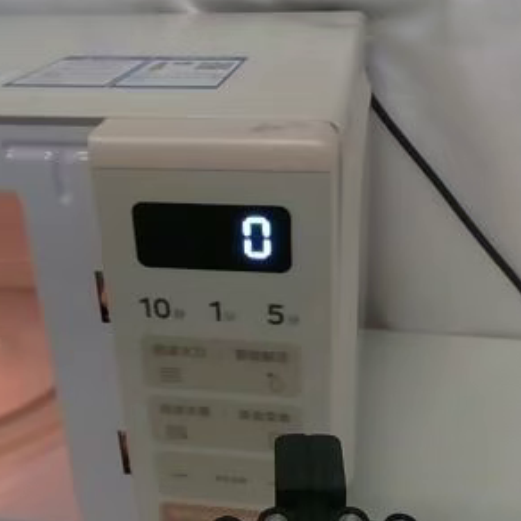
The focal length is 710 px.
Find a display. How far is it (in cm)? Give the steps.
Position in the image: (239, 238)
Edges: (133, 234), (290, 239)
Apparent size = √((290 − 133)² + (239 − 234)²) = 157 px
Real size ≈ 5.2 cm
Depth = focal length × real size ÷ apparent size = 710 × 5.2 ÷ 157 = 23.5 cm
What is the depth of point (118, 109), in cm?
24.5
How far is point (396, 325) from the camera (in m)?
0.574
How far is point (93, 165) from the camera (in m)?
0.227
